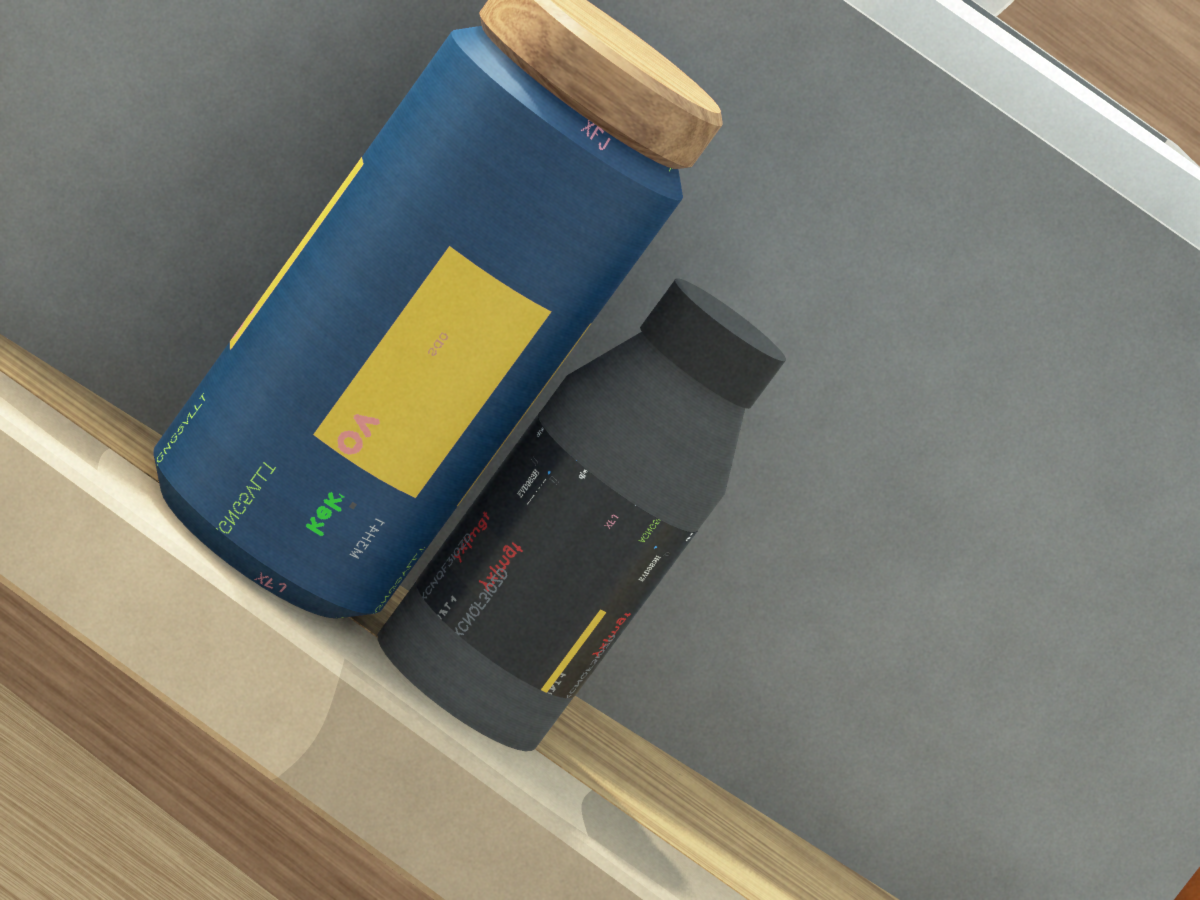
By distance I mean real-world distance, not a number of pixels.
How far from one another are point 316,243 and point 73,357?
82 millimetres

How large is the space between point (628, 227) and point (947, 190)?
0.111 metres

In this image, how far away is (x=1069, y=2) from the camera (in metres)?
3.675

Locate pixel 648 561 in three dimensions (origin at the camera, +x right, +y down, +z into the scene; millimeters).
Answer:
(11, 24, 1015)

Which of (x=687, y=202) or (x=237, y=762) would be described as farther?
(x=237, y=762)

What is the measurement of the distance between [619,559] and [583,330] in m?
0.050

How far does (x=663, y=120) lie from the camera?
987 mm

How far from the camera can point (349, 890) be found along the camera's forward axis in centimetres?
384.3

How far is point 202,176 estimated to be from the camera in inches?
41.29

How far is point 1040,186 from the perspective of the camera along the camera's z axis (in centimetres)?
108.0

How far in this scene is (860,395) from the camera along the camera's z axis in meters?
1.090

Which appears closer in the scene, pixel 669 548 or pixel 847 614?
pixel 669 548

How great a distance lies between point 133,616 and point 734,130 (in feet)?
0.597

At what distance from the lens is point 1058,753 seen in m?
1.127

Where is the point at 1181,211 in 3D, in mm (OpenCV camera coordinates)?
(144, -59, 1158)

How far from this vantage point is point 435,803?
0.997 m

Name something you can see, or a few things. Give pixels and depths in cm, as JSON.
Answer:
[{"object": "jar", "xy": [433, 302], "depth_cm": 98.8}]

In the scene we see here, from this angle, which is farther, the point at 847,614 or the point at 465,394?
the point at 847,614
